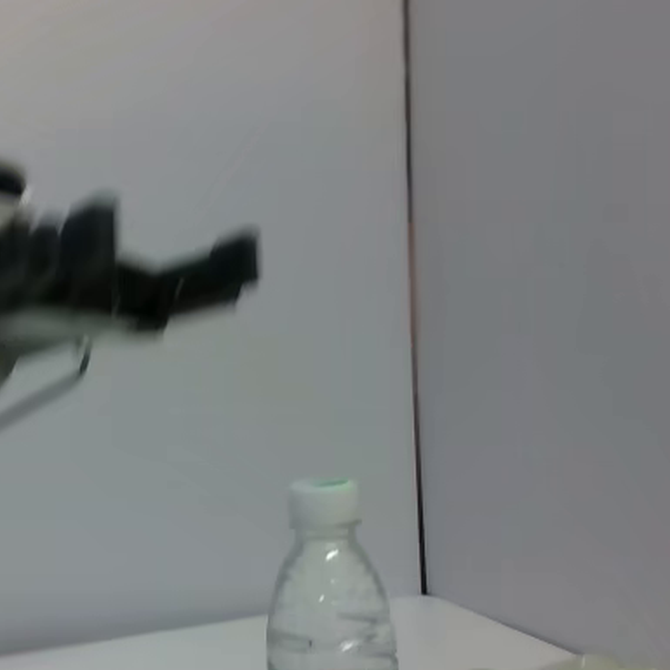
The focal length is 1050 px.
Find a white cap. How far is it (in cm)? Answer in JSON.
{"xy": [324, 503], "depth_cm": 46.9}
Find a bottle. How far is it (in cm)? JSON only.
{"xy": [331, 636], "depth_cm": 46.6}
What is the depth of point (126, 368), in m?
0.88
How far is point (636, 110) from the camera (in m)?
0.67
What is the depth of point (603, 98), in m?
0.69
